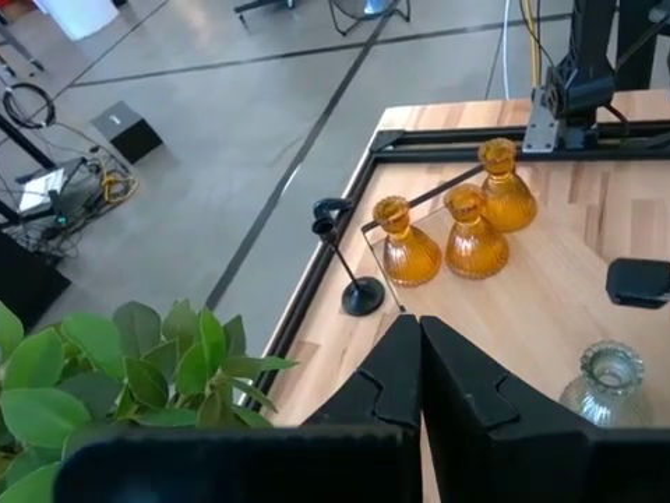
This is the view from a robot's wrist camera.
From where this photo was taken, how far away is the spot at pixel 122,250? Use meters. Answer in JSON. -> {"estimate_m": 2.75}
What's the distance to the spot at pixel 166,175 from the camera position? Use meters. Answer in JSON. -> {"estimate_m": 3.12}
Now find how far the spot at pixel 122,250 is from the spot at pixel 176,83. Use meters. Answer in JSON. -> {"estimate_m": 2.00}
Need depth of the spot at pixel 176,83 from the camera. Use meters. Answer in JSON. -> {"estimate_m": 4.10}
